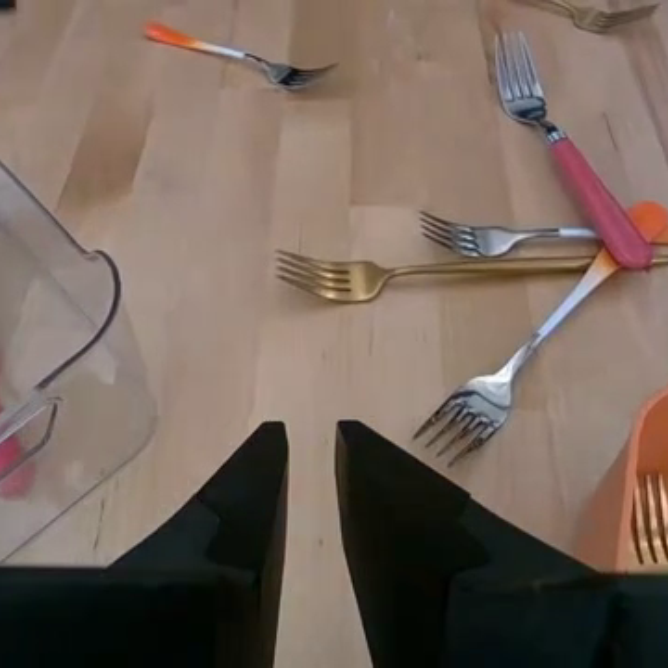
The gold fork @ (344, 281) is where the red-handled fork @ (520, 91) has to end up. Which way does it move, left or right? left
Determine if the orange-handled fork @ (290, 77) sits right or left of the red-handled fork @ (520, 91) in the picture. left
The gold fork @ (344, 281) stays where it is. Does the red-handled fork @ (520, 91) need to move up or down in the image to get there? down
